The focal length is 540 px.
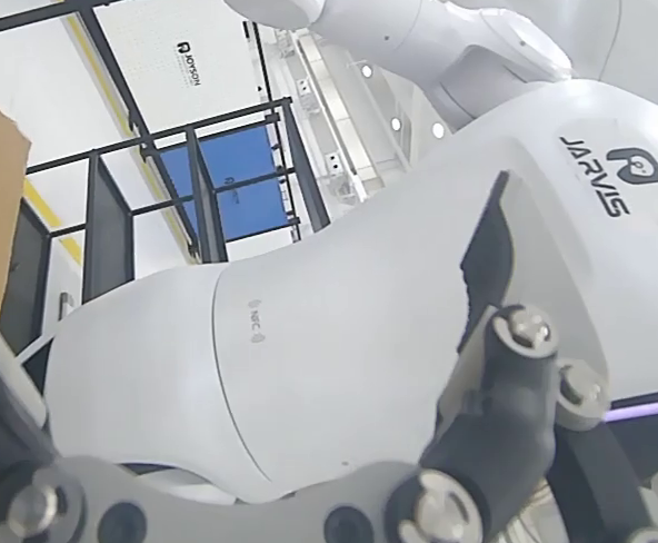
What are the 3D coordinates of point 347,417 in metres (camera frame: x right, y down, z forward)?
(0.012, 0.108, 0.440)

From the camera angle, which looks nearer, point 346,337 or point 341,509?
point 341,509

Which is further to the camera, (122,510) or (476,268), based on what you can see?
(476,268)

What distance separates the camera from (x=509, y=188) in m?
0.121

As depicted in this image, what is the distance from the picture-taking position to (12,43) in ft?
6.729

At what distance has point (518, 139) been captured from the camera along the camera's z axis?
1.375ft

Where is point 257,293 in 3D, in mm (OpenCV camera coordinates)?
(-64, 20, 489)

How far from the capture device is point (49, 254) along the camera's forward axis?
1.928m

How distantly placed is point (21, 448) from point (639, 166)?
41.0cm

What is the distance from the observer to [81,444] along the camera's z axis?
47.8 cm

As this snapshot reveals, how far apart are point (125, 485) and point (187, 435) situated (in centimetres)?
42.3

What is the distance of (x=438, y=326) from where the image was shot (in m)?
0.414

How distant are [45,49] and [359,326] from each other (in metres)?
2.683

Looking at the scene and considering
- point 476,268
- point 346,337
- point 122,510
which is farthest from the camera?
point 346,337

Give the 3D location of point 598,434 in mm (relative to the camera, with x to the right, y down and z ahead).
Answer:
(38, 23, 88)

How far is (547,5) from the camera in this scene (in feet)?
15.626

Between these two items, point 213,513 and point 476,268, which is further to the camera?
point 476,268

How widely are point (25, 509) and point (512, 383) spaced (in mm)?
64

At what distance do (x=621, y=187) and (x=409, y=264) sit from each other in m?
0.153

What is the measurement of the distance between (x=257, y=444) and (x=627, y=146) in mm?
353

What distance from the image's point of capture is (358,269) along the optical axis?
0.466 m

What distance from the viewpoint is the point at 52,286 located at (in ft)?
6.326

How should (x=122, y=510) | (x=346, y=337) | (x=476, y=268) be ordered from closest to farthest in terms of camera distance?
(x=122, y=510)
(x=476, y=268)
(x=346, y=337)
